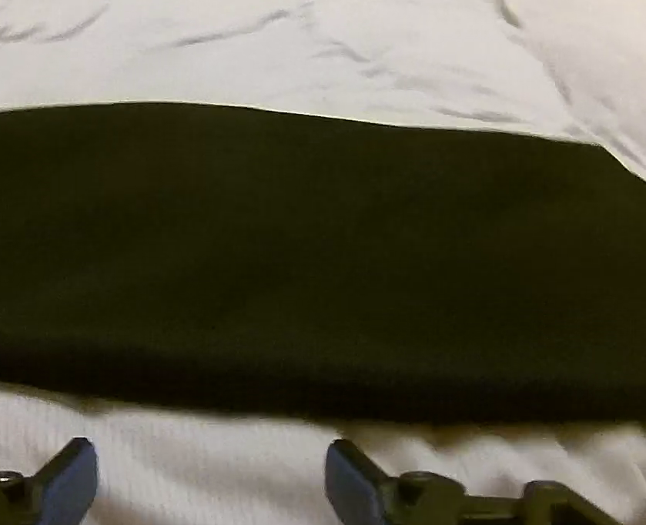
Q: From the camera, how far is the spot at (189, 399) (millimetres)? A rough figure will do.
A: 202mm
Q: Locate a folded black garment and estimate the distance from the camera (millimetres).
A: (222, 267), 248mm
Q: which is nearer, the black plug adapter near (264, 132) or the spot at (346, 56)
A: Black plug adapter not found
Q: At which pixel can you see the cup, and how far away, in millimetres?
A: Cup not found
